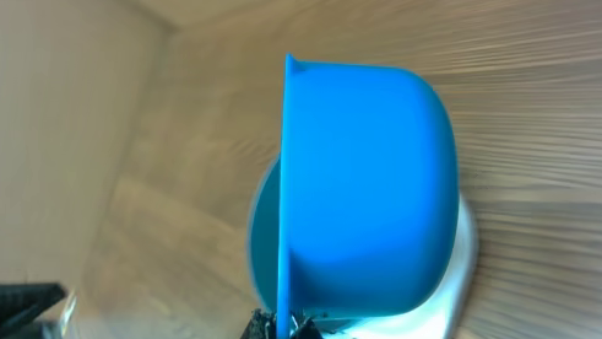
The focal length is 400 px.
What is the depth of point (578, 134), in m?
0.285
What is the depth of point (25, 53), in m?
0.767
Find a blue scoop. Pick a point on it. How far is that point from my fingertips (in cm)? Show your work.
Where the fingertips would meet: pixel (291, 338), depth ≈ 9.5 cm
Blue scoop: pixel (357, 204), depth ≈ 9.6 cm
Ahead = object depth - fingertip depth = 9.6 - 9.5 = 0.1 cm
Right of the fingertips ≈ 1.6 cm
Down from the fingertips ≈ -3.2 cm
Total distance = sqrt(ahead^2 + right^2 + down^2) = sqrt(0.1^2 + 1.6^2 + (-3.2)^2) = 3.6 cm
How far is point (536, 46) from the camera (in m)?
0.324
